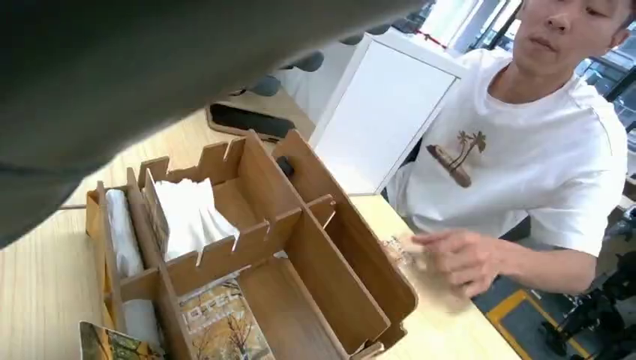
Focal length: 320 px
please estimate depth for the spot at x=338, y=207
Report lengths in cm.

It's 27.1 centimetres away.

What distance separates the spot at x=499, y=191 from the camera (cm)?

About 63.8 centimetres from the camera.

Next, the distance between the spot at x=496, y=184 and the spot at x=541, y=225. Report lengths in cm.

Just about 10.7 centimetres.

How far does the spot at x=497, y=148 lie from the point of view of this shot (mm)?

Estimated at 624 millimetres.

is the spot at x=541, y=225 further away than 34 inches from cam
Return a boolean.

false

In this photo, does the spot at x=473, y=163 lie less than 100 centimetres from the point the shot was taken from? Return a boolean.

true

